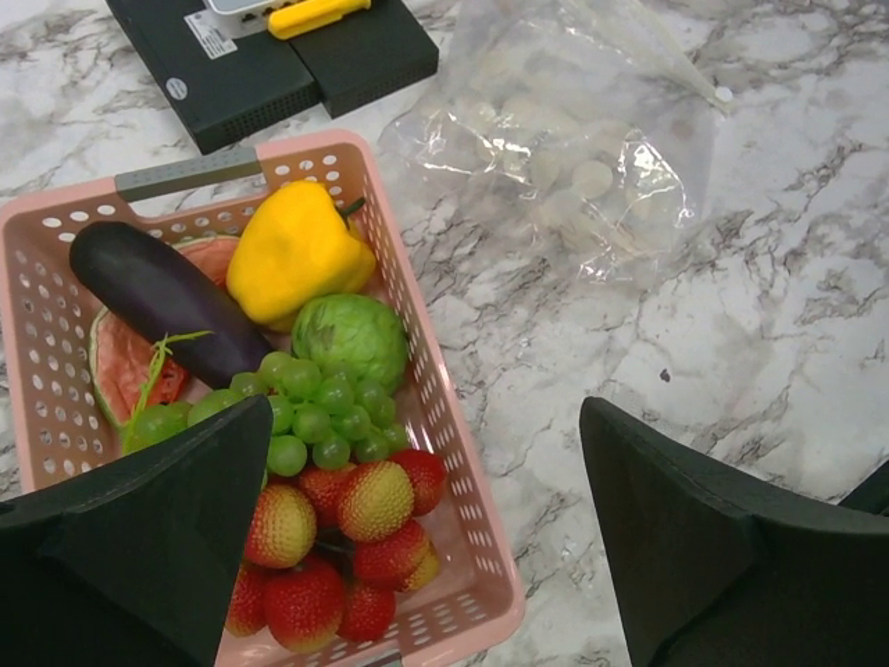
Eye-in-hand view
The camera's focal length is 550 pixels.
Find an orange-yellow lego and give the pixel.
Not visible.
